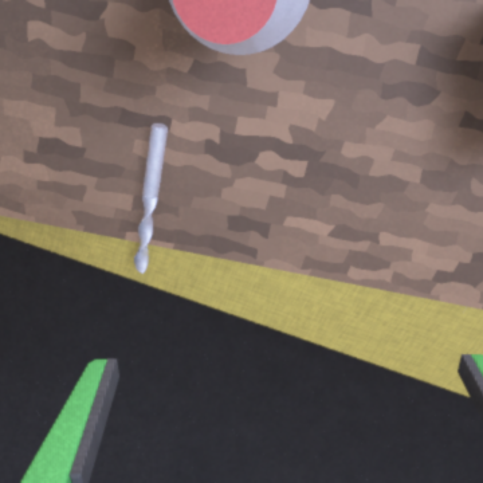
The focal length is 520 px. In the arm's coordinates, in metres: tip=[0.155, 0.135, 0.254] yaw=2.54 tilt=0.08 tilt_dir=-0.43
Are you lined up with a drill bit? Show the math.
Drill bit: at (150, 191)
Where the gripper would land: (289, 93)
Offset right in the picture: about -0.087 m
Offset up in the picture: about -0.059 m
Picture right, in the arm's axes = (cos(yaw), sin(yaw)) = (cos(2.54), sin(2.54)) = (-0.824, 0.566)
Picture up, in the arm's axes = (-sin(yaw), cos(yaw)) = (-0.566, -0.824)
Move = offset right * picture right + offset up * picture up = -0.087 * (-0.824, 0.566) + (-0.059) * (-0.566, -0.824) = (0.105, -0.001) m
New position = tip + move = (0.155, 0.135) + (0.105, -0.001) = (0.260, 0.134) m
Length of the move = sqrt(0.105^2 + (-0.001)^2) = 0.105 m
Lined up (within 0.02 m)? 0.105 >= 0.02, so no
